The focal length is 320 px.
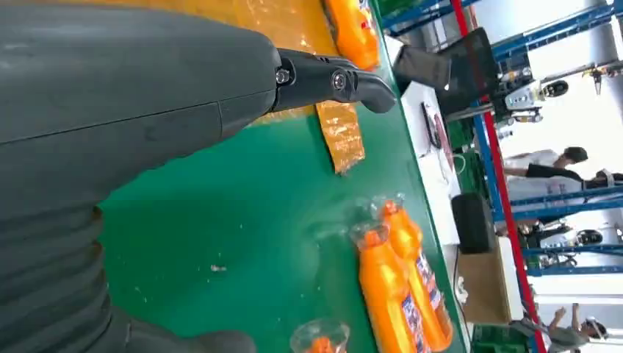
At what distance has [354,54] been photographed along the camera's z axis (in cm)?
57.7

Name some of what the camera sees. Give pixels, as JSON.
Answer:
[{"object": "yellow sheet", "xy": [341, 132]}]

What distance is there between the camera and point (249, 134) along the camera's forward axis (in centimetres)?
36.3

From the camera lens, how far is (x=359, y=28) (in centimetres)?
55.7
